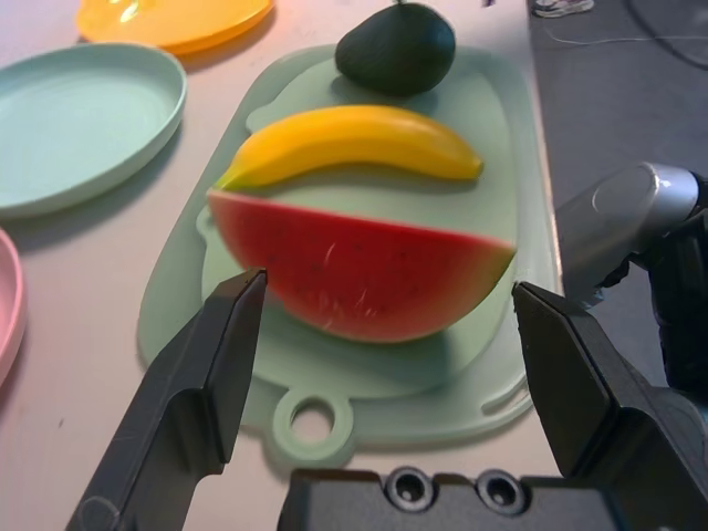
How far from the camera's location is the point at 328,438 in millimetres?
173

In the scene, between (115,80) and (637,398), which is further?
(115,80)

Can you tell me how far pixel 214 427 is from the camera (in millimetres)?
84

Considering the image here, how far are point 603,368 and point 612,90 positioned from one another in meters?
1.784

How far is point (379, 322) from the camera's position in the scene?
6.79 inches

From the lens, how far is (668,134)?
1353 mm

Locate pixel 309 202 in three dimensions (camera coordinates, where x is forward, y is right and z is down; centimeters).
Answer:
(27.2, -2.8, -4.0)

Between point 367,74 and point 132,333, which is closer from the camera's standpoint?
point 132,333

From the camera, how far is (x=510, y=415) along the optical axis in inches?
7.19

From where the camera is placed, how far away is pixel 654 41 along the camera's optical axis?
165.0 cm

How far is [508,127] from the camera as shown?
0.306 metres

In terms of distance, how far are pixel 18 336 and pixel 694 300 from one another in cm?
46.2

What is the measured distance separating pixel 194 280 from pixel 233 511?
0.397 feet

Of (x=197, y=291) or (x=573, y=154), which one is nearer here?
(x=197, y=291)

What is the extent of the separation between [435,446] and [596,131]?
1.530 metres

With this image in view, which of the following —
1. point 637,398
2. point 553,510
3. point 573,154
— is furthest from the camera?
point 573,154

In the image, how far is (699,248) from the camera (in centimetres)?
35.3

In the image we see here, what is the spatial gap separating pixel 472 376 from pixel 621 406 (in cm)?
12.0

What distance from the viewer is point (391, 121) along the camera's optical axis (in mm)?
267

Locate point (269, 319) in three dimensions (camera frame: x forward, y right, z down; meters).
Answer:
(0.218, -0.042, 0.026)

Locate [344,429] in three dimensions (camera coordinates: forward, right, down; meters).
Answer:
(0.174, -0.004, 0.065)

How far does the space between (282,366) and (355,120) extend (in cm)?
15.4

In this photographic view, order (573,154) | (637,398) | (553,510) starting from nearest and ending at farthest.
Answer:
(553,510), (637,398), (573,154)
